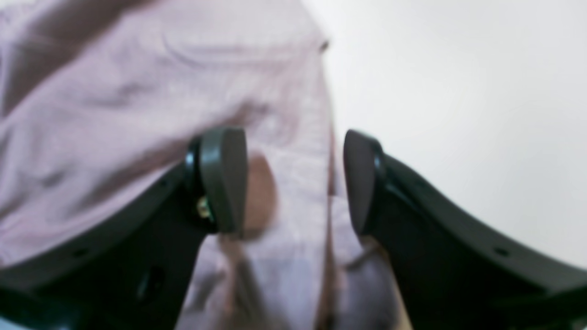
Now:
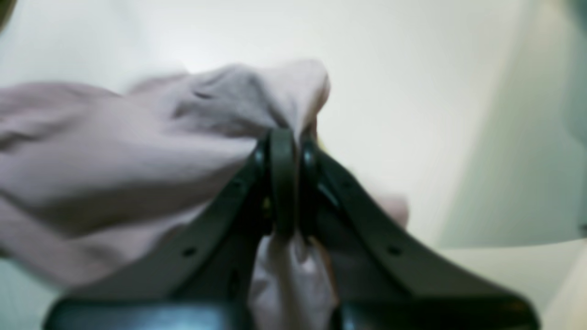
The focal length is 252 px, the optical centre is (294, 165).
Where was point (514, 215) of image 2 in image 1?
out of view
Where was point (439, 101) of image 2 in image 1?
out of view
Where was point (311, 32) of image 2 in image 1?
out of view
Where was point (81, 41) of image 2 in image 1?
out of view
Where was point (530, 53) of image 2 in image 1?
out of view
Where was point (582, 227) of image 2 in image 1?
out of view
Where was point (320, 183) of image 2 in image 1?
on the gripper
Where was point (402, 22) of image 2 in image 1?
out of view
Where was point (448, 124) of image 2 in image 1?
out of view
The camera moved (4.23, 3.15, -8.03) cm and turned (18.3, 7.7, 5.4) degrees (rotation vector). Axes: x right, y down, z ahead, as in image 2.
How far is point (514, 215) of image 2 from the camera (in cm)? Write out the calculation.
Match in image 1: out of view, so can't triangulate
Depth ≈ 24.4 cm
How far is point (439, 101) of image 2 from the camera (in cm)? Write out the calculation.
Match in image 1: out of view, so can't triangulate
Depth ≈ 25.7 cm
